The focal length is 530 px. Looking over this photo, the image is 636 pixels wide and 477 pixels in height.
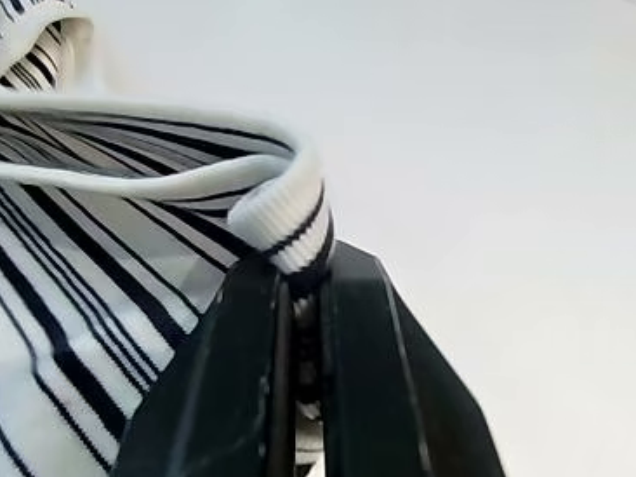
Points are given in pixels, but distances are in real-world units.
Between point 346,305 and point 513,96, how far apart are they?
246 millimetres

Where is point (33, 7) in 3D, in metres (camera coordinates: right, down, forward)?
(-0.116, -0.094, 0.212)

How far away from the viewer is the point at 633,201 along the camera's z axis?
9.46 inches

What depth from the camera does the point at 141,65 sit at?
0.23 metres

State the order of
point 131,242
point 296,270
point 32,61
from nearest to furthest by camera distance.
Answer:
point 296,270 → point 131,242 → point 32,61

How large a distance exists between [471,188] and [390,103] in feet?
0.20

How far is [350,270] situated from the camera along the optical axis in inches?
3.10

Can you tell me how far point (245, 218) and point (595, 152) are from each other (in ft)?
0.78

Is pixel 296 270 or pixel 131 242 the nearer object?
pixel 296 270

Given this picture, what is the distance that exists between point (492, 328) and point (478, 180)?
2.95 inches

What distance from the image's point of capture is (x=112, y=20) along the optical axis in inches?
9.79

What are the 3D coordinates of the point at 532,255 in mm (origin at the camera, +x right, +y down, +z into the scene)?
(83, 6, 206)

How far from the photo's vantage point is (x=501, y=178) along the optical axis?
233 millimetres

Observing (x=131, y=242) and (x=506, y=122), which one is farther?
(x=506, y=122)

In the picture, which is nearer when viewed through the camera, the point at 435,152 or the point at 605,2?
the point at 435,152

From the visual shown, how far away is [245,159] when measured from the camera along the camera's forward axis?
3.41 inches

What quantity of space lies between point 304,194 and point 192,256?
59 millimetres

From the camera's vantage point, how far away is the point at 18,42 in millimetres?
198

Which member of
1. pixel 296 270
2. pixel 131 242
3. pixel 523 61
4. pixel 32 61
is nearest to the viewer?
pixel 296 270

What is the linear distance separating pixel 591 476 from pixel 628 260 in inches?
3.85

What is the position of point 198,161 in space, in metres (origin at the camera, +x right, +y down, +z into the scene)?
(-0.022, -0.014, 0.096)

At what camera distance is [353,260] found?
81 mm

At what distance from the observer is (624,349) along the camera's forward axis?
18.5cm
